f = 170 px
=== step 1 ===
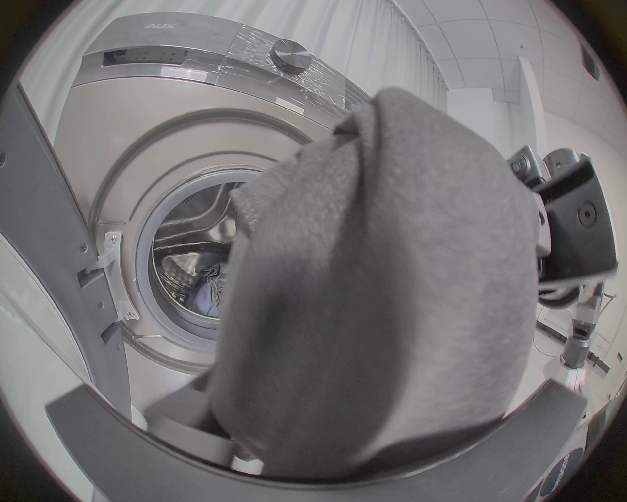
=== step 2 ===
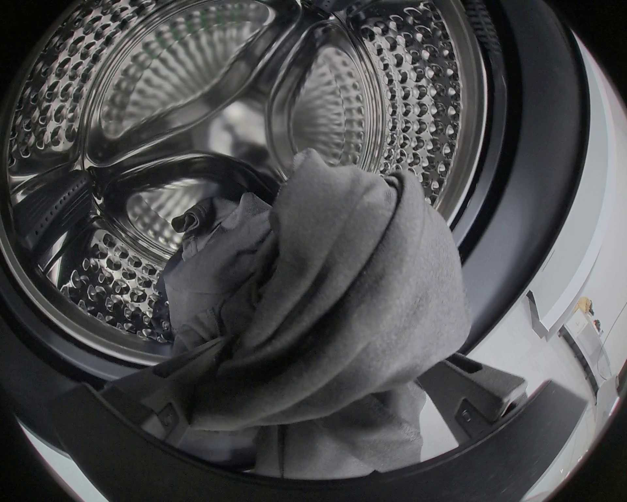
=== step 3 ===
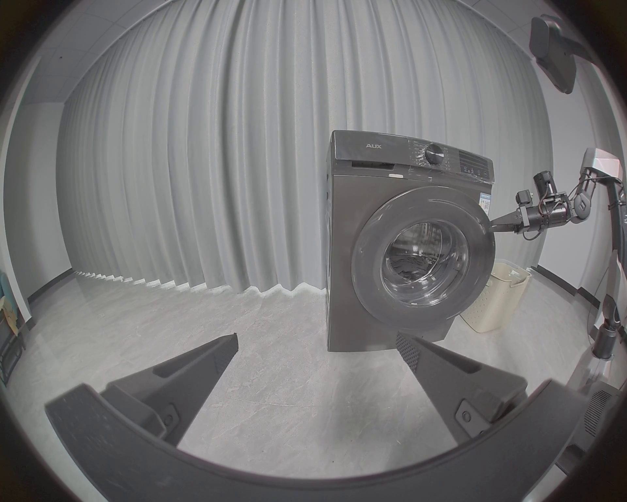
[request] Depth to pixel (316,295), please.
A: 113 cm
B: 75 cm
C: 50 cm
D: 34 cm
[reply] A
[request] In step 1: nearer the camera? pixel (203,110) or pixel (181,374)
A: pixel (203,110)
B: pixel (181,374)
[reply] A
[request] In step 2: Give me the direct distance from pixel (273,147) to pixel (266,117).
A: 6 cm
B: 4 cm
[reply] B
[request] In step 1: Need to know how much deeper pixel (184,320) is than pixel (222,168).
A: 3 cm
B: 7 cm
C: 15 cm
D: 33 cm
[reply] B
